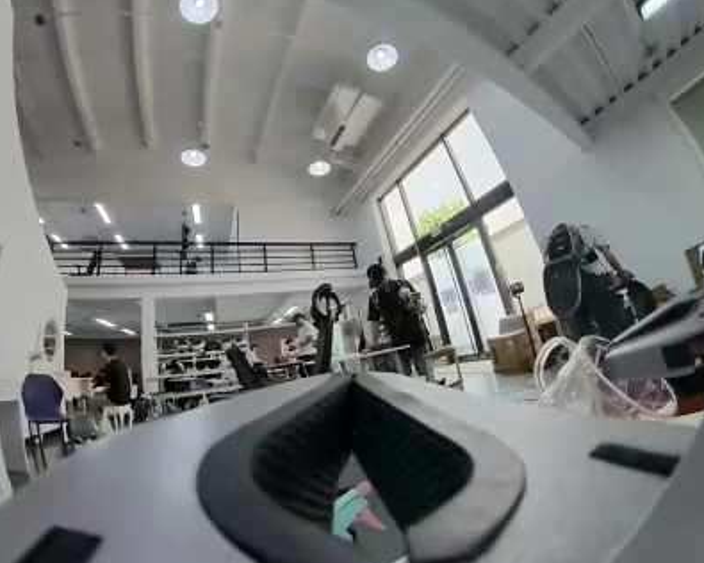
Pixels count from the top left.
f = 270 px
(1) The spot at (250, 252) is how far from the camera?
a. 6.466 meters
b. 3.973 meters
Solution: a. 6.466 meters
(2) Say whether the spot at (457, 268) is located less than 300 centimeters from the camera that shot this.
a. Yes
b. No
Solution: b. No
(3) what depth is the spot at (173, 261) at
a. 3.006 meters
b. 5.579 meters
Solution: b. 5.579 meters
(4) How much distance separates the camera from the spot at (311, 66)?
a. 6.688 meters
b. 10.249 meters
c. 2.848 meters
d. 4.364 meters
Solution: d. 4.364 meters
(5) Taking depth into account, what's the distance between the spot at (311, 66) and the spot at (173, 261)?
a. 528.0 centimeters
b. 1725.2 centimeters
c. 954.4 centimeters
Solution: a. 528.0 centimeters
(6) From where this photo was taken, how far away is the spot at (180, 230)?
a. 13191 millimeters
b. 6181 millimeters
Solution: b. 6181 millimeters
